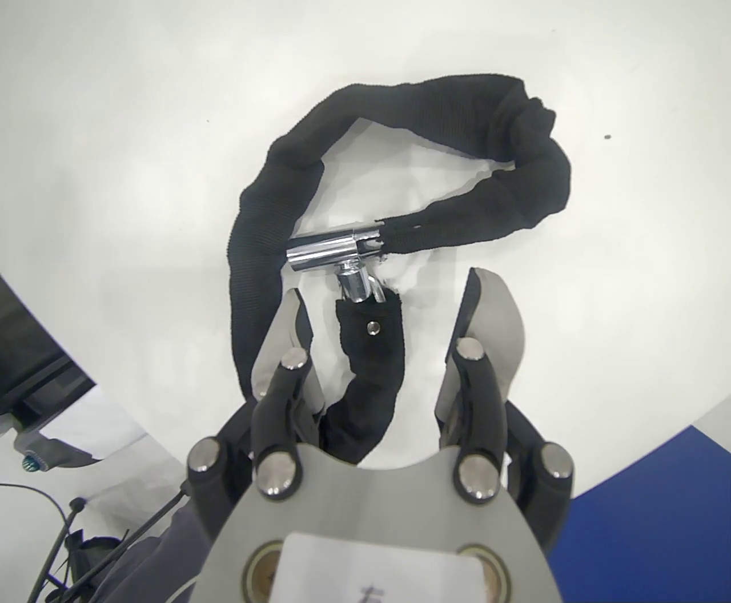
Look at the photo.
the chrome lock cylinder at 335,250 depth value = 12.2 centimeters
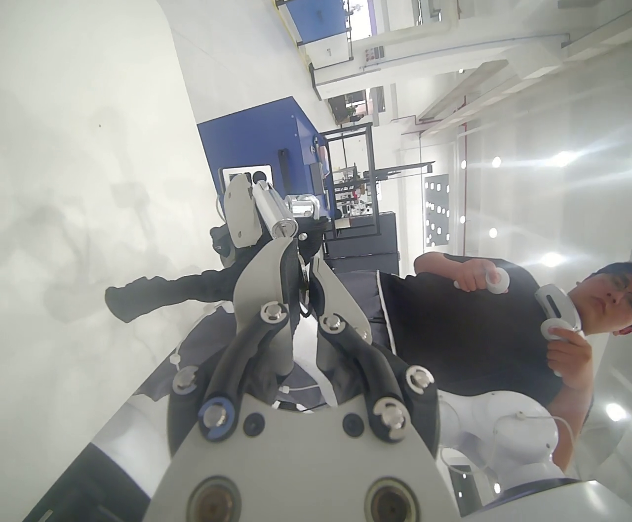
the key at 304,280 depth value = 12.6 centimeters
